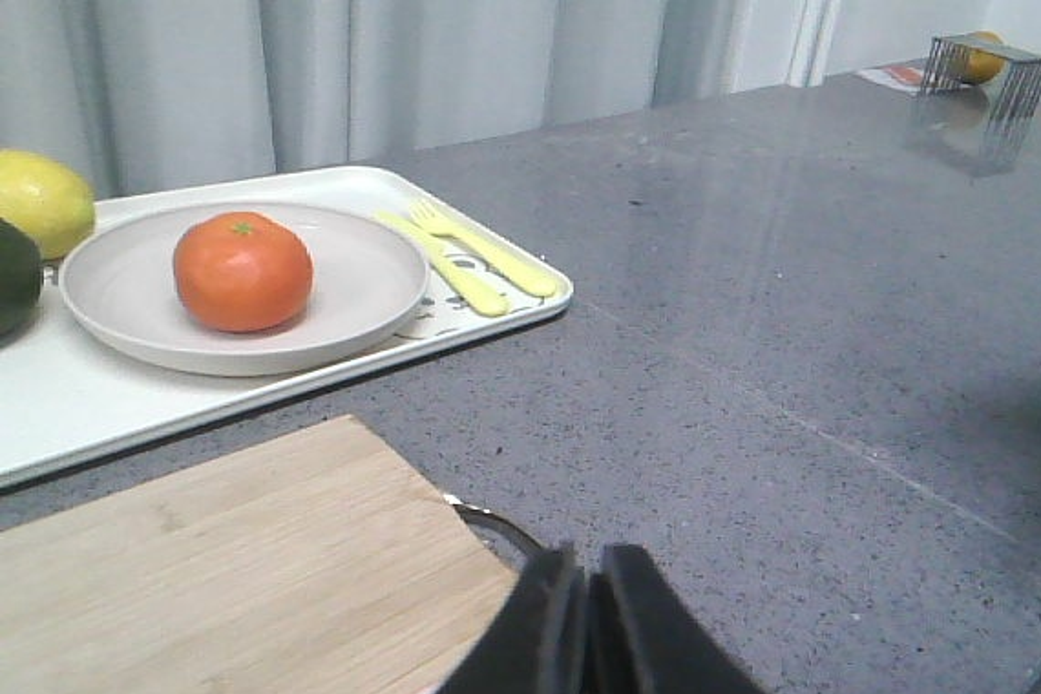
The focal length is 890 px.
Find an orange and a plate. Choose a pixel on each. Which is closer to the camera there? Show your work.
Orange: at (241, 265), depth ≈ 47.1 cm
Plate: at (371, 273), depth ≈ 58.6 cm
Compare the depths: 47.1 < 58.6
Closer to the camera: orange
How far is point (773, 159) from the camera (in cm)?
91.0
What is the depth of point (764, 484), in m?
0.449
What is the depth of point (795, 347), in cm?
57.7
